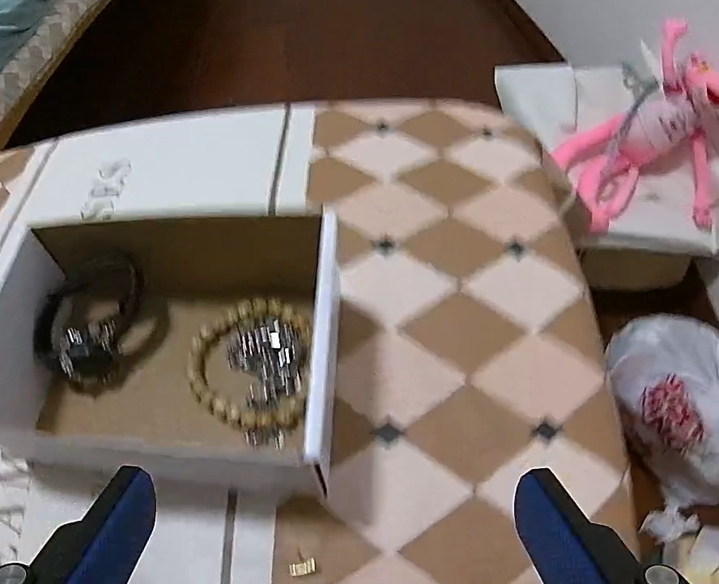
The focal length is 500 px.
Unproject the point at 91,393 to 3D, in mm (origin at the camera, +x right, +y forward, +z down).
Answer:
(-155, 256, 56)

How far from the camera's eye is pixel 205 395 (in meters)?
0.248

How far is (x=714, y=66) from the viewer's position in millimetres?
591

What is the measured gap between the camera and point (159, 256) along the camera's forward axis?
26.1 cm

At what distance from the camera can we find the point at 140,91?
4.137ft

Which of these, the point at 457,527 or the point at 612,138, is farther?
the point at 612,138

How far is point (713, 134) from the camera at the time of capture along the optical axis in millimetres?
632

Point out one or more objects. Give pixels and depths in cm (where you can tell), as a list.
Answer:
- checkered cloth (458,312): 28.5 cm
- wooden bead bracelet (248,365)
- white cardboard box (321,344): 19.3 cm
- plastic bag (682,406): 51.6 cm
- pink plush toy (661,126): 66.0 cm

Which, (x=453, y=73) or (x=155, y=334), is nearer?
(x=155, y=334)

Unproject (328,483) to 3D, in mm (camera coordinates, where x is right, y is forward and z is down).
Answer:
(-14, 213, 86)

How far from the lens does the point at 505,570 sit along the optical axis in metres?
0.203

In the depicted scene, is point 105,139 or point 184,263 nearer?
point 184,263

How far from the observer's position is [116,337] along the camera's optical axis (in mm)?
252

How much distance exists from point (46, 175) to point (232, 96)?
3.049 ft

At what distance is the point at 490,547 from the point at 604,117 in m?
0.835

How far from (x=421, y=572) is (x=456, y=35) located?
154.3cm

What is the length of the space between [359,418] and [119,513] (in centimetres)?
17.4

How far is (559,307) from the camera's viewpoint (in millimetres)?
286
